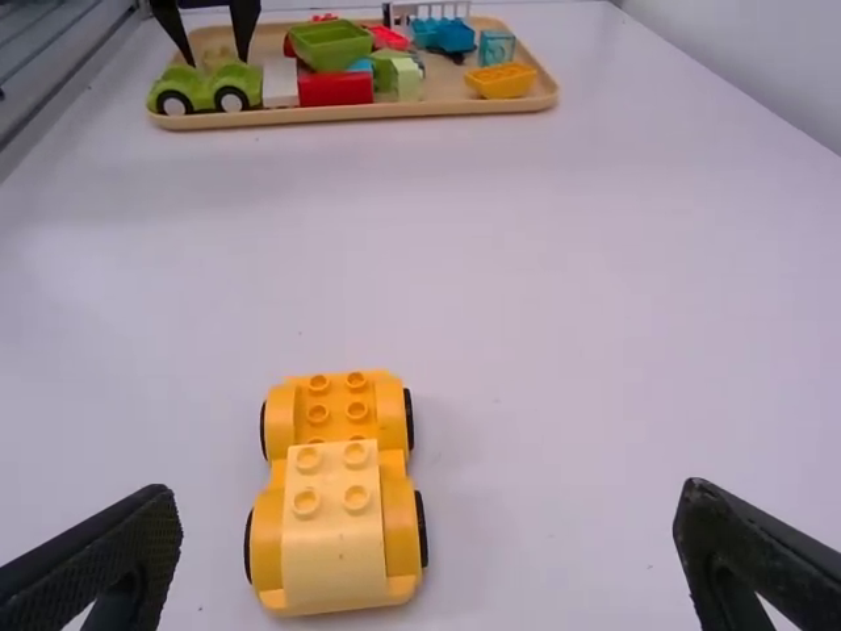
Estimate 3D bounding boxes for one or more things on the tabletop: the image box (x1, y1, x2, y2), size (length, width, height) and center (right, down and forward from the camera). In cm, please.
- yellow toy car: [244, 371, 428, 615]; [9.0, 5.8, 4.2]; [-3.0, 6.0, 19.4] cm

